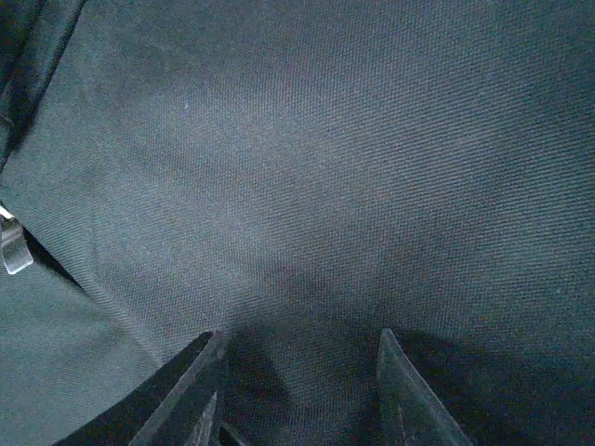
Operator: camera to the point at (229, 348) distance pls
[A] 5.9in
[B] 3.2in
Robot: [B]
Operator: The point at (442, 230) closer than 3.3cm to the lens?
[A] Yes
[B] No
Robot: [B]
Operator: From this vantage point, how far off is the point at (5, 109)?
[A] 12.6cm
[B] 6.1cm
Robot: [A]
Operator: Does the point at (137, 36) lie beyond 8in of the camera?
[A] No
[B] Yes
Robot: [A]
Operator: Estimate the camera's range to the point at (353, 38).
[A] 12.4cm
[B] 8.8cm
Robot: [B]
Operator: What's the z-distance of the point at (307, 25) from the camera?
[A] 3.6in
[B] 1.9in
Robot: [A]
